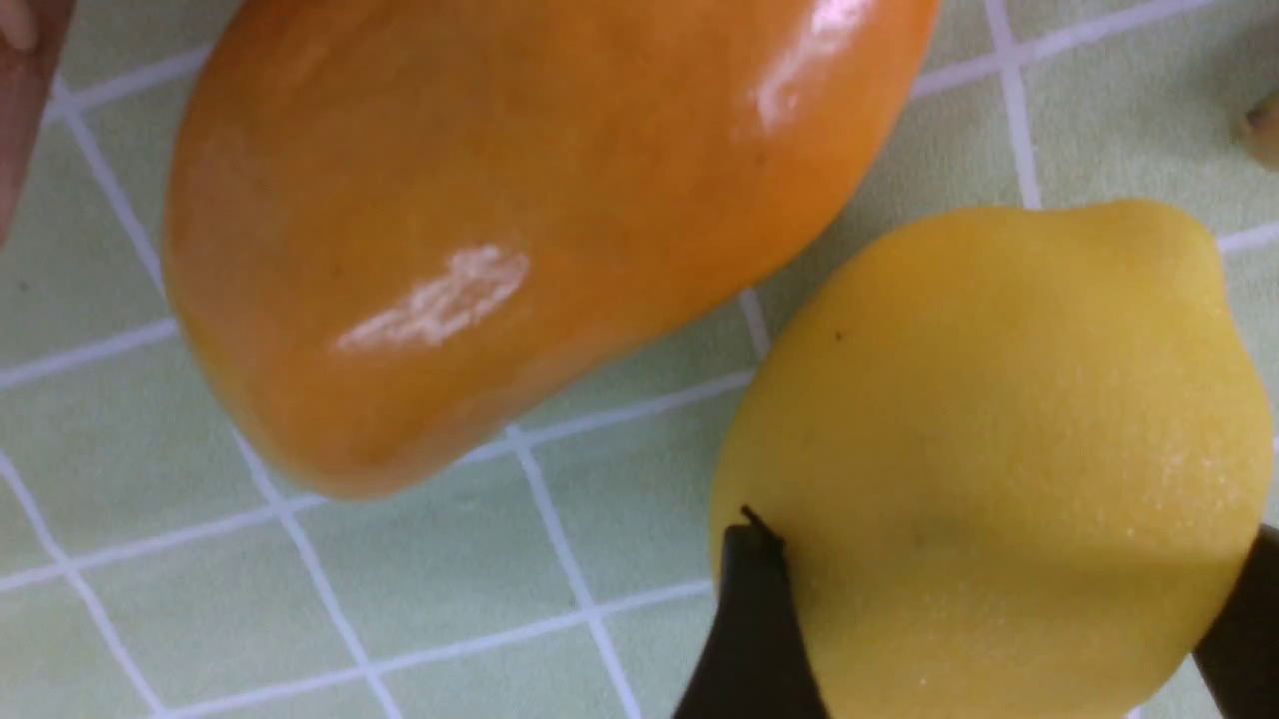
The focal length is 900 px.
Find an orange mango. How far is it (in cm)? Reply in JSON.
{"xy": [500, 221], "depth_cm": 9.7}
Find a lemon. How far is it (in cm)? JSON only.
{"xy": [998, 428], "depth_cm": 9.9}
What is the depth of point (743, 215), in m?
0.102
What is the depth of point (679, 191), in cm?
9.7
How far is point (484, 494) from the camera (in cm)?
16.7
